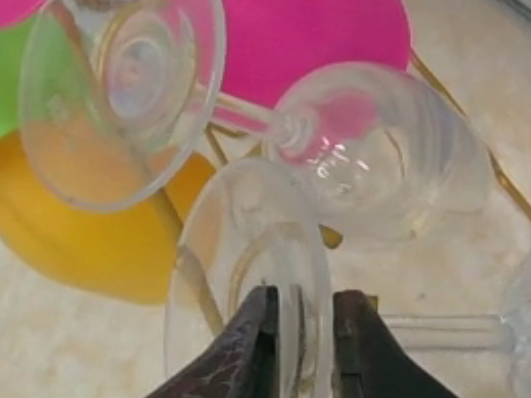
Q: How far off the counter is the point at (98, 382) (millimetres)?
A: About 0 mm
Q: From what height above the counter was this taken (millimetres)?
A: About 477 mm
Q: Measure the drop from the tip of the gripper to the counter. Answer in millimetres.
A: About 347 mm
